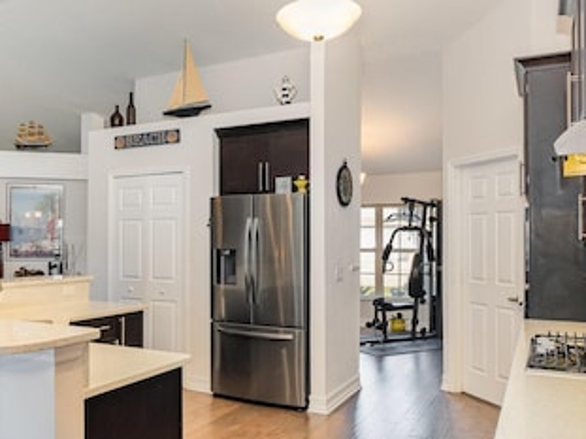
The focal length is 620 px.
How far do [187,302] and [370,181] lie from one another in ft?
14.9

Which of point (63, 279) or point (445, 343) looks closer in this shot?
point (63, 279)

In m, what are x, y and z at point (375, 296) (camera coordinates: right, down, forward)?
(1.21, 1.16, 9.30)

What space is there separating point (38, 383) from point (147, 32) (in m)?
4.39

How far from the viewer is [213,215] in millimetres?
5037

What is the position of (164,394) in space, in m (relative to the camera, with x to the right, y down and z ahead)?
(-0.47, 0.65, 2.22)

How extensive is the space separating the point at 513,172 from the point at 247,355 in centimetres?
248

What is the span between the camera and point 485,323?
5.12 m

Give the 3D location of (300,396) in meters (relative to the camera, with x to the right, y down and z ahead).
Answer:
(0.05, 1.35, 4.70)

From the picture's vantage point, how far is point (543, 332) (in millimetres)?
2974

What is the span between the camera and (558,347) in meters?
2.55

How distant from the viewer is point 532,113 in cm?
333

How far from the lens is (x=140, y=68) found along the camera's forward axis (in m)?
6.33

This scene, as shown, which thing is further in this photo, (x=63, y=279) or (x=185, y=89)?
(x=185, y=89)

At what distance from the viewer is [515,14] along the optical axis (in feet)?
15.1

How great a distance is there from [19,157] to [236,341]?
166 inches

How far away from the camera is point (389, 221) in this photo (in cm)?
918

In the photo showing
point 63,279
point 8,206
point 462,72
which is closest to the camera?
point 63,279

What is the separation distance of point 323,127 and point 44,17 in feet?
9.18

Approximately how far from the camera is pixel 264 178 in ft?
16.9

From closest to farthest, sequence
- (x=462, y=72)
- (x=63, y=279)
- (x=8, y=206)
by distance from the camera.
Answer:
1. (x=63, y=279)
2. (x=462, y=72)
3. (x=8, y=206)

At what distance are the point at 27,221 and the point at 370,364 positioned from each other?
461 cm
